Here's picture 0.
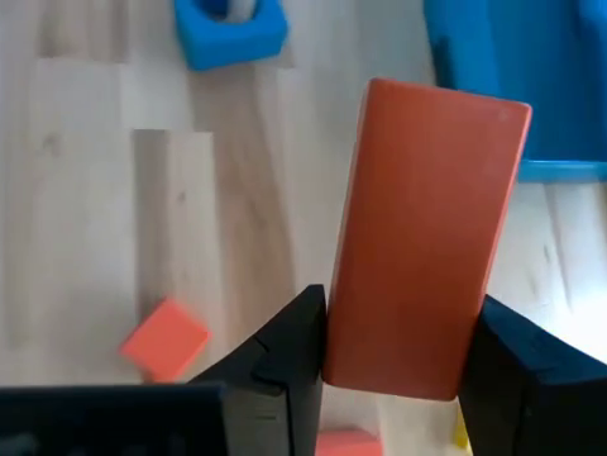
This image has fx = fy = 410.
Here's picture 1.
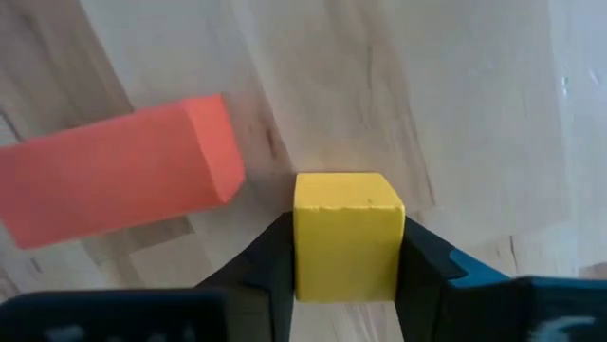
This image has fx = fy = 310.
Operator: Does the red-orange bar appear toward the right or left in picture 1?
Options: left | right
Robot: left
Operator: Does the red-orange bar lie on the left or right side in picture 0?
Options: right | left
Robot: right
